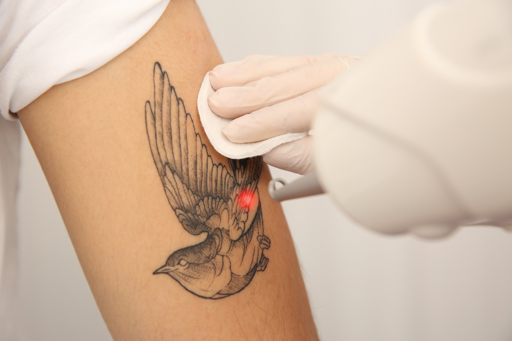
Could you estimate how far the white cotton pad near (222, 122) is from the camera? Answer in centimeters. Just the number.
25.8
